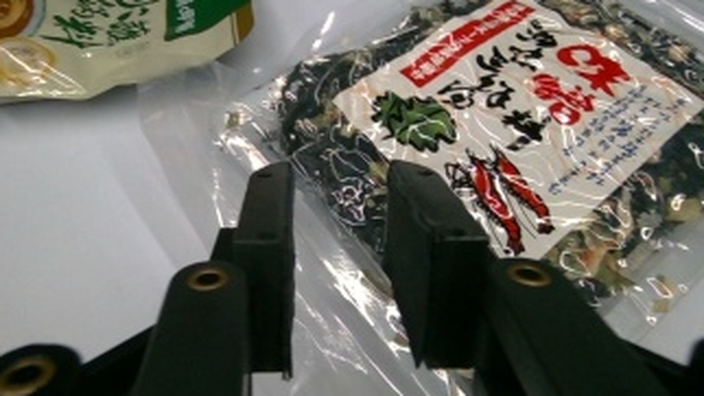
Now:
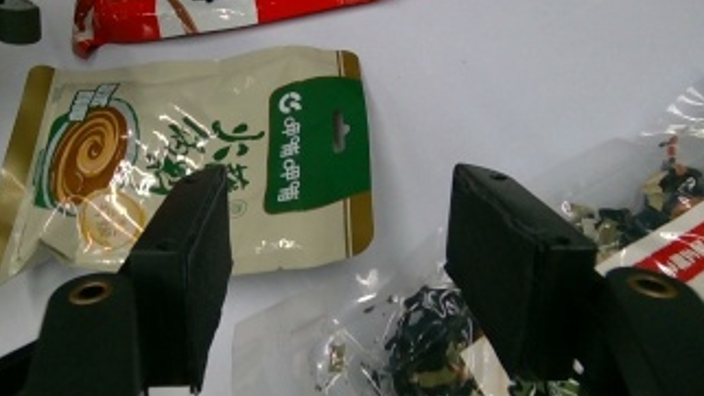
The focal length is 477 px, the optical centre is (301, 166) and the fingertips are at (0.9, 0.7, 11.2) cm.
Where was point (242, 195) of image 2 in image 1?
[146, 39]
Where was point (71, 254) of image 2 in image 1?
out of view
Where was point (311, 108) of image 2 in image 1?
out of view
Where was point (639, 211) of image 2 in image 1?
[459, 1]
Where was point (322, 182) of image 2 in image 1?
[212, 12]
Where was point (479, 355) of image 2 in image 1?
[347, 100]
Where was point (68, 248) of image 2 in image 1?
out of view
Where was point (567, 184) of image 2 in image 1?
out of view
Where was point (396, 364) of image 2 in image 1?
[282, 116]
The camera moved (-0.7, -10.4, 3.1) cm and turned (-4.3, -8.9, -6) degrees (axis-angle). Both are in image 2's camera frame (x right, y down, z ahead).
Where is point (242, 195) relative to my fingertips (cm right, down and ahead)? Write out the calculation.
Match in image 1: (146, 39)
Lens distortion: small
With the camera's turn undone = (146, 39) rotated by (4.3, 8.9, 6) degrees = (237, -7)
Parallax in y = -7 - 195 = -202 px
Pixels from centre = -7 - 166 = -173 px
Depth = (focal length * move down - pixels from centre * move ahead) / parallax = (477 * (-10.4) - (-173) * 3.1) / (-202) = (-4960.8 - (-536.3)) / (-202) = -4424.5 / (-202) = 21.9 cm
Right of the camera = (x - centre x) * depth / focal length = (242 - 301) * 21.9 / 477 = -2.7 cm
Down from the camera = (y - centre y) * depth / focal length = (195 - 166) * 21.9 / 477 = 1.3 cm
From the fingertips = (right, down, depth) - fingertips = (-2.7, 1.3, 21.9) - (0.9, 0.7, 11.2) = (-3.6, 0.6, 10.7) cm
Between the fingers? no
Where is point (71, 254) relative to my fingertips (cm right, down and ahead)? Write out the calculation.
Match in image 1: out of view, so can't triangulate
Depth by eye: about 20.7 cm
Right of the camera = (x - centre x) * depth / focal length = (71 - 301) * 20.7 / 477 = -10.0 cm
Down from the camera = (y - centre y) * depth / focal length = (254 - 166) * 20.7 / 477 = 3.8 cm
From the fingertips = (right, down, depth) - fingertips = (-10.0, 3.8, 20.7) - (0.9, 0.7, 11.2) = (-10.9, 3.1, 9.5) cm
Between the fingers? no
